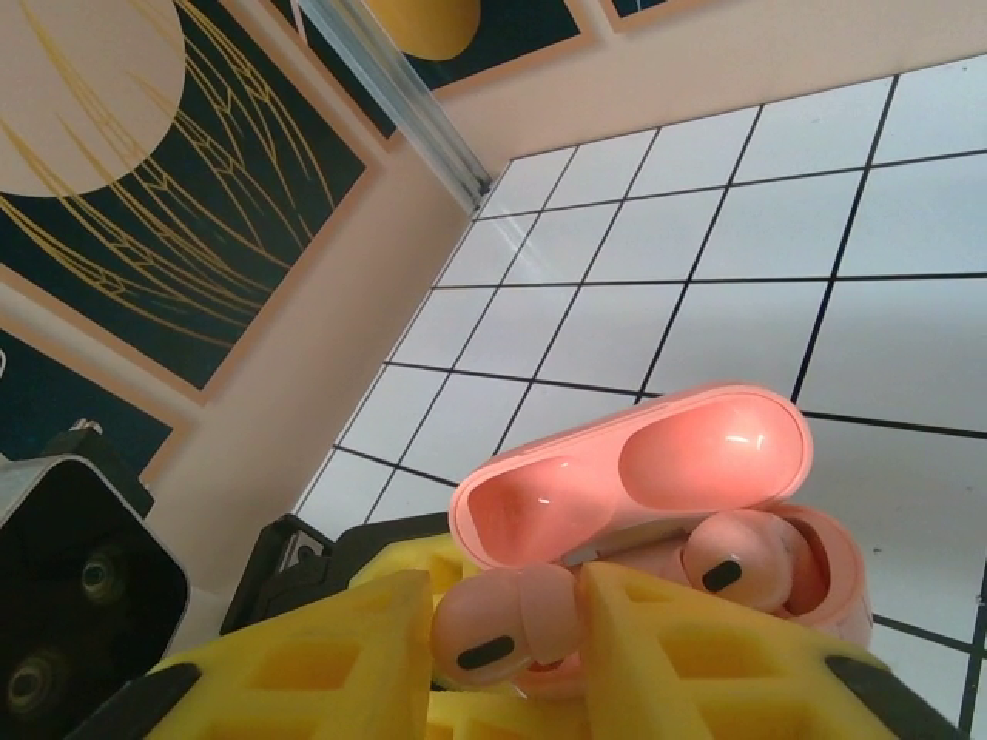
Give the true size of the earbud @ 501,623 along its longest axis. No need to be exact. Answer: 2 cm
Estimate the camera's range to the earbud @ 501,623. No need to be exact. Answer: 8 cm
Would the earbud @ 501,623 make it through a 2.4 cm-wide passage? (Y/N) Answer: Y
